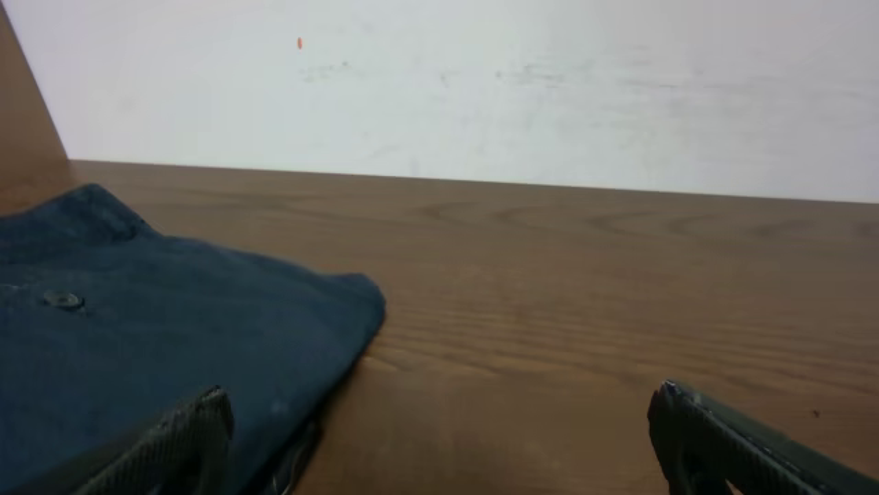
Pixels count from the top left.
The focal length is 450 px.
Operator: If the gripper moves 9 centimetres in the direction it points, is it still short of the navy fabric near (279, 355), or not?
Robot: Yes.
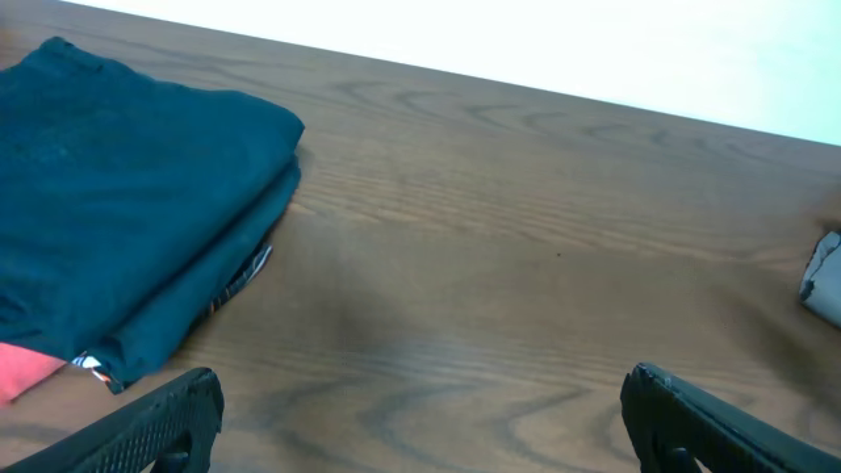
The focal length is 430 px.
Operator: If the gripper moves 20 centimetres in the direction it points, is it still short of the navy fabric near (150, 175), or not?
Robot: Yes.
